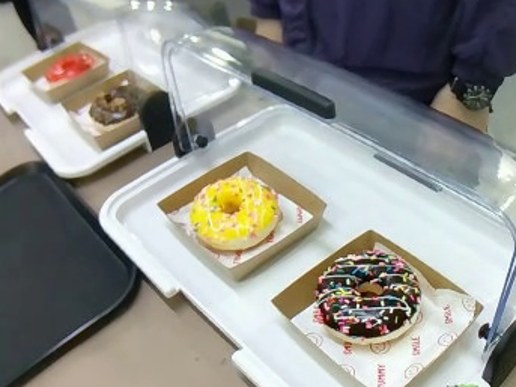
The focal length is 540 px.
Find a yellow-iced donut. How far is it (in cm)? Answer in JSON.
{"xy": [236, 214], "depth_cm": 55.5}
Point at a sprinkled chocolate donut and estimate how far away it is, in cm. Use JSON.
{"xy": [367, 294], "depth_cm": 46.9}
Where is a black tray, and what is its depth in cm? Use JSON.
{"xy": [17, 271], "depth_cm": 55.9}
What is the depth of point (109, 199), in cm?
59.9
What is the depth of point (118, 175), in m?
0.68
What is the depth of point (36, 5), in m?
0.86
